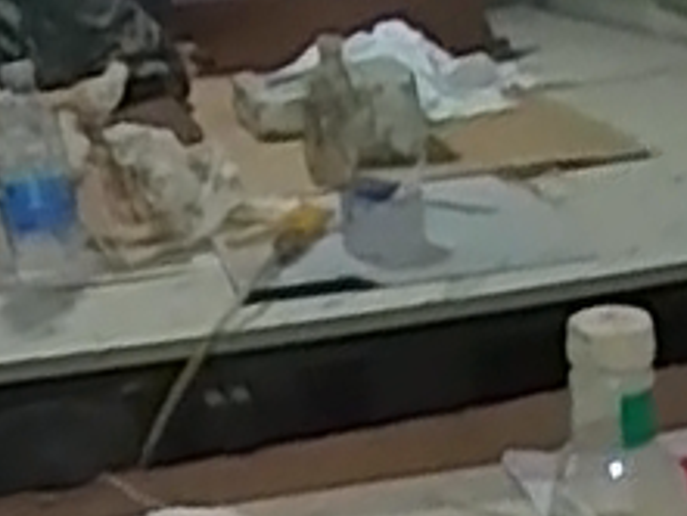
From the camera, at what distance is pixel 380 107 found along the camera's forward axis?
208.8cm

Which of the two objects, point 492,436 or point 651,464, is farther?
point 492,436

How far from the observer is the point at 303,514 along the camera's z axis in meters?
1.217

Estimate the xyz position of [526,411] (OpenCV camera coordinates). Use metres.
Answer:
(0.126, 0.106, 1.249)

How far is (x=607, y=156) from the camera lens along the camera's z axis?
218.3 cm

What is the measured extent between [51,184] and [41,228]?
0.045 m

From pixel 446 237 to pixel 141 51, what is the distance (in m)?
0.695

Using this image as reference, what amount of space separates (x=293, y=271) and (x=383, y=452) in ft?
1.686

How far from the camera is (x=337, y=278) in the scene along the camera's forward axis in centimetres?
173.0

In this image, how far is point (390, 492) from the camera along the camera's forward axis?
4.049 ft

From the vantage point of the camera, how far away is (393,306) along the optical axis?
5.610 feet

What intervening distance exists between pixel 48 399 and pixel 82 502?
15.79 inches

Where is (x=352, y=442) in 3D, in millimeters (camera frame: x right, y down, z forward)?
(6, 126, 1243)

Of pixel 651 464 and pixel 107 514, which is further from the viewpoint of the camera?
pixel 107 514

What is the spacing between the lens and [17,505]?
1.201 meters

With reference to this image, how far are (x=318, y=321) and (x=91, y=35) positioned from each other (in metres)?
0.726

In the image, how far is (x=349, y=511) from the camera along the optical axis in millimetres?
1219

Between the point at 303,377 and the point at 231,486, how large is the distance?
0.471m

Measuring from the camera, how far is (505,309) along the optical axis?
173.5cm

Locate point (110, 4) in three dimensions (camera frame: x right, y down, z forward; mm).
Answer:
(-284, -309, 2280)
